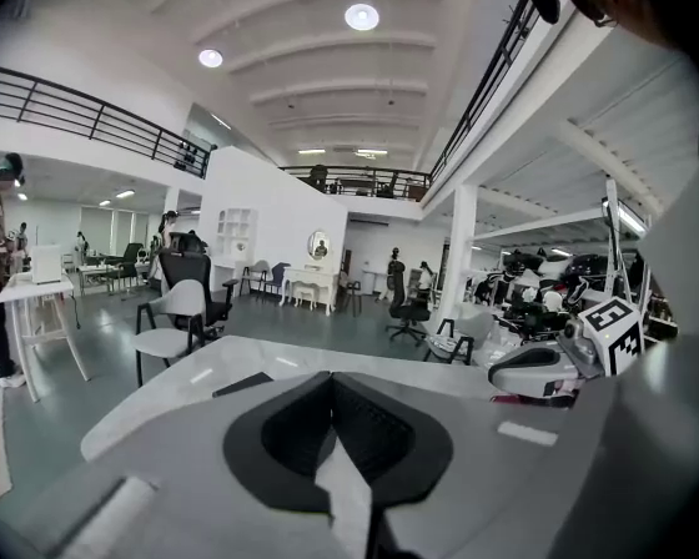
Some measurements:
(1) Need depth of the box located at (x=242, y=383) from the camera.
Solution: 0.32 meters
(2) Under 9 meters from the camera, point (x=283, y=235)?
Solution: yes
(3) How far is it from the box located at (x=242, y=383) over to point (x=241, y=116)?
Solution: 7.72 meters
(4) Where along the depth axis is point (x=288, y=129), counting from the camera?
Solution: 6.19 meters
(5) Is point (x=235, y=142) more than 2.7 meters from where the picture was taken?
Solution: yes
